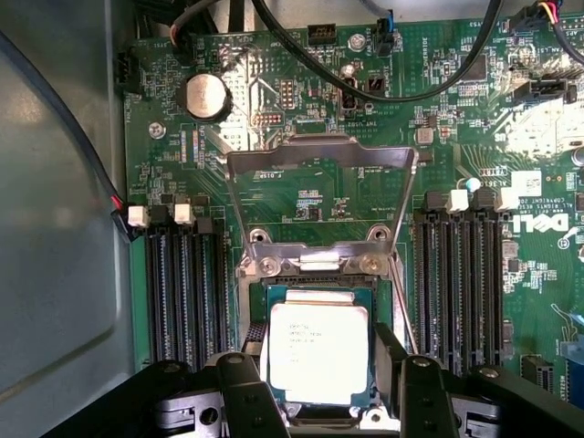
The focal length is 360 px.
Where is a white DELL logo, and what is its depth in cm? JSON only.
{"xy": [542, 223], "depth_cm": 16.1}
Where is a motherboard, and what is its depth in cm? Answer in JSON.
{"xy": [504, 130], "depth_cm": 16.1}
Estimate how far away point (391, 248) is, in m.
0.15
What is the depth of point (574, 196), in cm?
16.0
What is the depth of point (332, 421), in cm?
15.7
